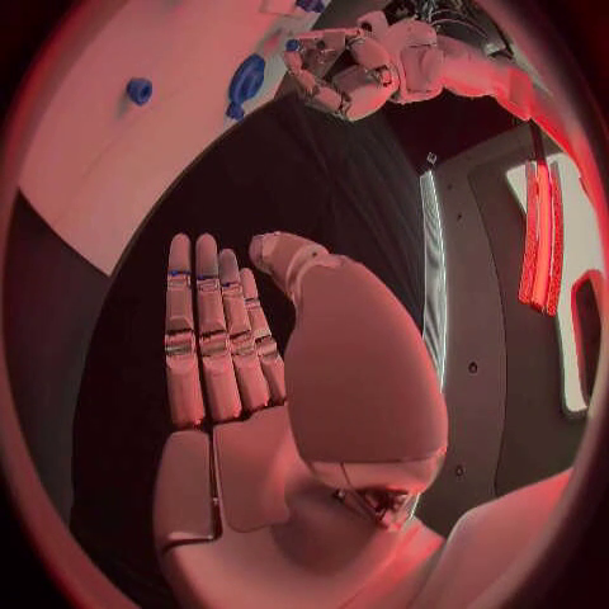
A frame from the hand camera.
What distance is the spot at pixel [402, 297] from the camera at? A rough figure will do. 1159 mm
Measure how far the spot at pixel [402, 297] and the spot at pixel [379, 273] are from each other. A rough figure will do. 352 mm
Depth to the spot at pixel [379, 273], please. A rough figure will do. 979 mm
